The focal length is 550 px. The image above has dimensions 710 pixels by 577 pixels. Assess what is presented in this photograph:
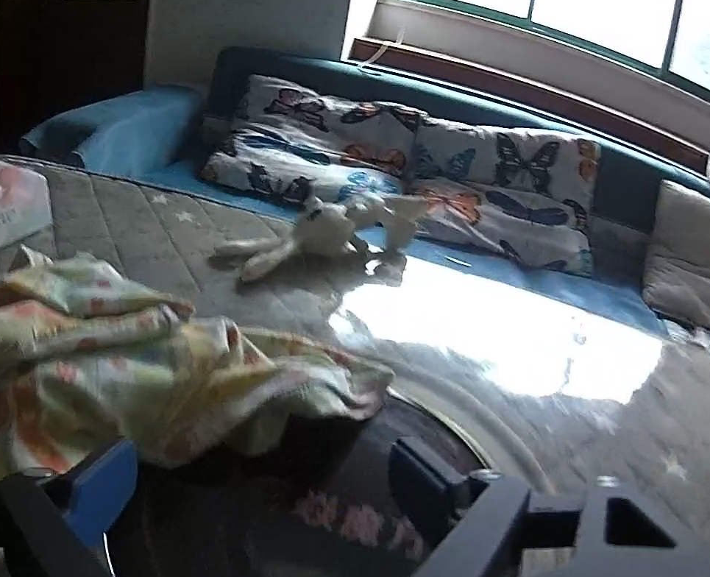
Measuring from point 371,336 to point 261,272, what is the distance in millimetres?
108

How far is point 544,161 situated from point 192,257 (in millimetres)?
1385

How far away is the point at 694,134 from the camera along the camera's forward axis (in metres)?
2.116

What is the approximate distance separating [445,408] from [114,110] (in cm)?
134.4

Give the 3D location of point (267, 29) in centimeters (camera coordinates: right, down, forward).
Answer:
(-28.2, -93.3, 178.6)

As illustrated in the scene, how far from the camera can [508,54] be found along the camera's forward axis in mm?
2166

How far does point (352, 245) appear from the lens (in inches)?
20.86

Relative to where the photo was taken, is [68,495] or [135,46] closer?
[68,495]

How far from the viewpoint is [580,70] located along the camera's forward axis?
213.7 cm

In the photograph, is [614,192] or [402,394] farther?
[614,192]

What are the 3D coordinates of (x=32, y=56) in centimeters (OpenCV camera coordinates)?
(-152.1, -117.5, 216.0)

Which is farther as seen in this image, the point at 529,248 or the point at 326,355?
the point at 529,248

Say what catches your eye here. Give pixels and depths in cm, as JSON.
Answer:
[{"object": "dark disc", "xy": [299, 511], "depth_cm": 26.6}]

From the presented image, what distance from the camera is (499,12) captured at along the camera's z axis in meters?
2.245

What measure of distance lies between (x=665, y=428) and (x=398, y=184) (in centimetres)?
127.3

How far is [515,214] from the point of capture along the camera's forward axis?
1.565 meters

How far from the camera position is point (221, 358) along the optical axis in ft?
0.931

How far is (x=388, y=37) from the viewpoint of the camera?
220.9cm
